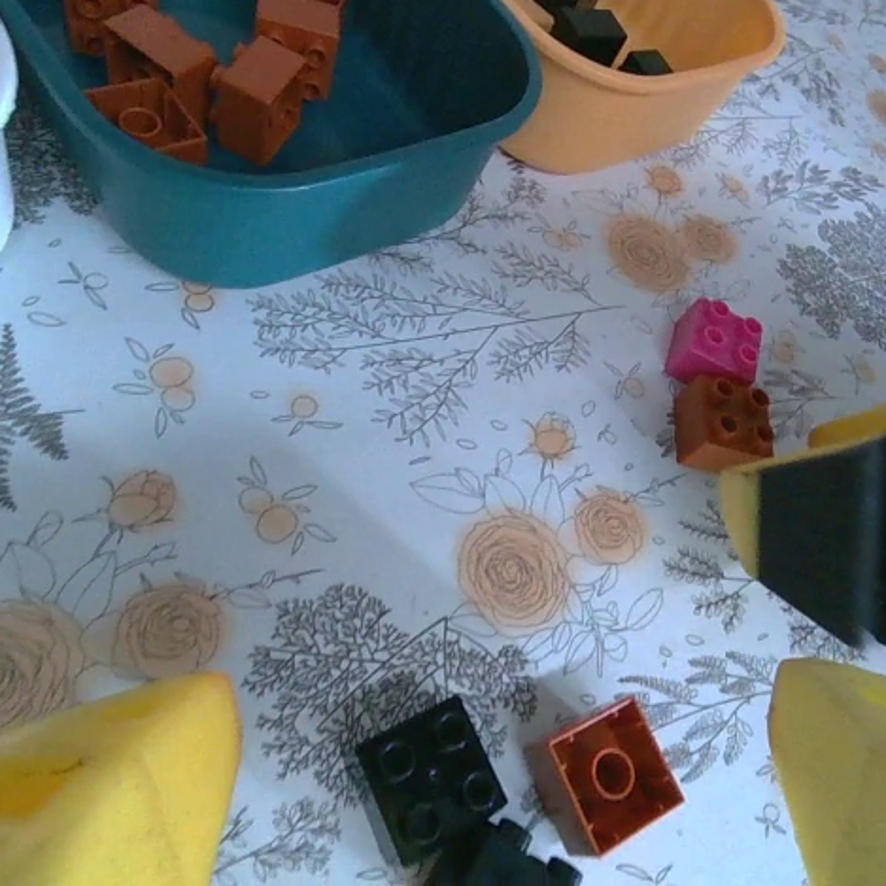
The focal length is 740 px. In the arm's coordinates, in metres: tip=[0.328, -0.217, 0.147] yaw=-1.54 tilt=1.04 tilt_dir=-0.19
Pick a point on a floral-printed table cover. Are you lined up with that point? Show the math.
Floral-printed table cover: at (373, 488)
Where the gripper would land if lowered vertically: (340, 799)
Gap right in the image ≈ 0.002 m
Gap up in the image ≈ 0.092 m
Image right, in the arm's axes = (cos(yaw), sin(yaw)) = (cos(-1.54), sin(-1.54)) = (0.031, -1.000)
Image up, in the arm's axes = (-sin(yaw), cos(yaw)) = (1.000, 0.031)
Move = gap right · image right + gap up · image up = 0.002 · (0.031, -1.000) + 0.092 · (1.000, 0.031) = (0.092, 0.001) m
Goal = tip + move = (0.328, -0.217) + (0.092, 0.001) = (0.420, -0.216) m
Distance to move = √(0.092² + 0.001²) = 0.092 m
Lined up (within 0.02 m)? 0.092 ≥ 0.02, so no
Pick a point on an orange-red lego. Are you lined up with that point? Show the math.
Orange-red lego: at (259, 91)
Where the gripper would land if lowered vertically: (340, 799)
Gap right in the image ≈ -0.057 m
Gap up in the image ≈ 0.219 m
Image right, in the arm's axes = (cos(yaw), sin(yaw)) = (cos(-1.54), sin(-1.54)) = (0.031, -1.000)
Image up, in the arm's axes = (-sin(yaw), cos(yaw)) = (1.000, 0.031)
Move = gap right · image right + gap up · image up = -0.057 · (0.031, -1.000) + 0.219 · (1.000, 0.031) = (0.217, 0.064) m
Goal = tip + move = (0.328, -0.217) + (0.217, 0.064) = (0.545, -0.153) m
Distance to move = √(0.217² + 0.064²) = 0.226 m
Lined up (within 0.02 m)? 0.226 ≥ 0.02, so no
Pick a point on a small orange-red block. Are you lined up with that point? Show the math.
Small orange-red block: at (720, 414)
Where the gripper would land if lowered vertically: (340, 799)
Gap right in the image ≈ 0.126 m
Gap up in the image ≈ 0.131 m
Image right, in the arm's axes = (cos(yaw), sin(yaw)) = (cos(-1.54), sin(-1.54)) = (0.031, -1.000)
Image up, in the arm's axes = (-sin(yaw), cos(yaw)) = (1.000, 0.031)
Move = gap right · image right + gap up · image up = 0.126 · (0.031, -1.000) + 0.131 · (1.000, 0.031) = (0.135, -0.122) m
Goal = tip + move = (0.328, -0.217) + (0.135, -0.122) = (0.463, -0.339) m
Distance to move = √(0.135² + (-0.122)²) = 0.182 m
Lined up (within 0.02 m)? 0.182 ≥ 0.02, so no
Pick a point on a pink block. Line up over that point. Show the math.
Pink block: at (716, 342)
Where the gripper would land if lowered vertically: (340, 799)
Gap right in the image ≈ 0.132 m
Gap up in the image ≈ 0.167 m
Image right, in the arm's axes = (cos(yaw), sin(yaw)) = (cos(-1.54), sin(-1.54)) = (0.031, -1.000)
Image up, in the arm's axes = (-sin(yaw), cos(yaw)) = (1.000, 0.031)
Move = gap right · image right + gap up · image up = 0.132 · (0.031, -1.000) + 0.167 · (1.000, 0.031) = (0.171, -0.127) m
Goal = tip + move = (0.328, -0.217) + (0.171, -0.127) = (0.499, -0.344) m
Distance to move = √(0.171² + (-0.127)²) = 0.213 m
Lined up before the move (within 0.02 m)? 0.213 ≥ 0.02, so no
